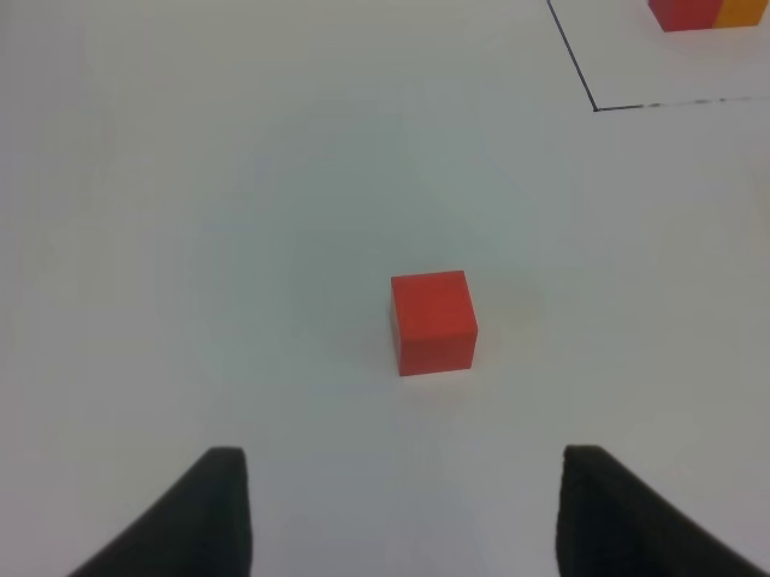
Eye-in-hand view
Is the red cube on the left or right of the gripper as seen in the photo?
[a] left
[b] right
[b] right
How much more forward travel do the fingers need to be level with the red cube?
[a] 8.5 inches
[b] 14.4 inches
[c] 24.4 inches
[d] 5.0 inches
[a] 8.5 inches
